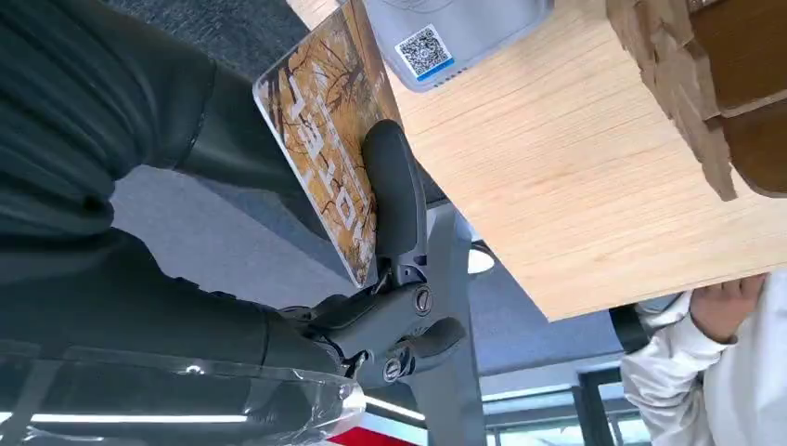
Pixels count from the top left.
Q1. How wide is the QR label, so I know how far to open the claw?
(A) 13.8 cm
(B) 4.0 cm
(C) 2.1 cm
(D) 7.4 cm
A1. (C)

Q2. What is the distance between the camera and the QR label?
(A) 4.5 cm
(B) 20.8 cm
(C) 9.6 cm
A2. (B)

